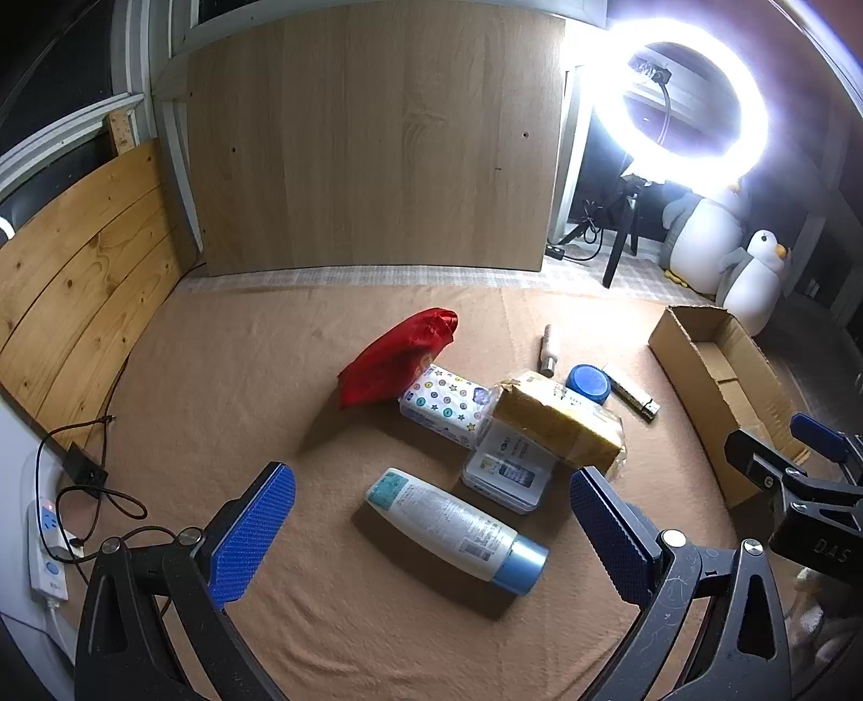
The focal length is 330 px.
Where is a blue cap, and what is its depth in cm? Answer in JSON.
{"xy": [520, 565], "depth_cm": 19.6}
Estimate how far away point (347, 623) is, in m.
0.187
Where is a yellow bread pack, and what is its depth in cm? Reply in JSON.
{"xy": [557, 421], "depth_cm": 24.0}
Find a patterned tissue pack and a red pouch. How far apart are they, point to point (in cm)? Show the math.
Patterned tissue pack: at (444, 402), depth ≈ 28.6 cm
Red pouch: at (397, 356), depth ≈ 26.3 cm
Gap across the image ≈ 5.5 cm
Depth gap = 28.6 - 26.3 = 2.3 cm
Total distance = √(gap across the image² + depth gap²) = √(5.5² + 2.3²) = 6.0 cm
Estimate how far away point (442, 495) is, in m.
0.240
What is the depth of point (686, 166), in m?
0.320
